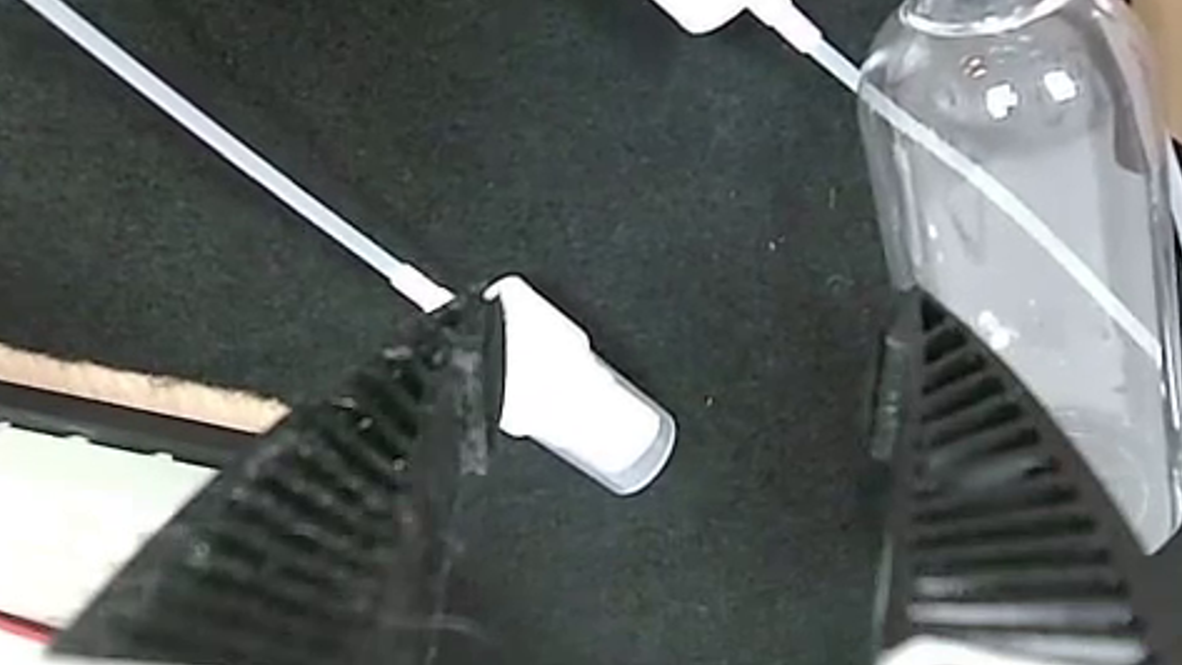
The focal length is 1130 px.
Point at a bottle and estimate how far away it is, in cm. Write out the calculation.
Location: (1008, 56)
Edges: (881, 219), (1168, 203)
Size in the image = √((1168 − 881)² + (219 − 203)²) = 287 px
Actual size ≈ 4.1 cm
Distance = focal length × actual size / size in the image = 1130 × 4.1 / 287 = 16.1 cm
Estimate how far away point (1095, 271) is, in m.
0.16
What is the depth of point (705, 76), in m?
0.19
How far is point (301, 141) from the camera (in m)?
0.19
